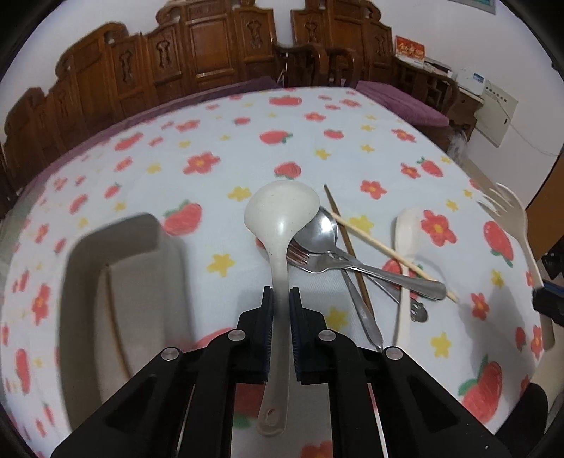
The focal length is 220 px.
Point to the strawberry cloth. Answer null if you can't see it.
(247,148)

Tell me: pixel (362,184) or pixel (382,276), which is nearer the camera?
pixel (382,276)

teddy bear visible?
no

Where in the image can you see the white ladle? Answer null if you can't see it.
(282,215)

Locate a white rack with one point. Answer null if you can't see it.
null

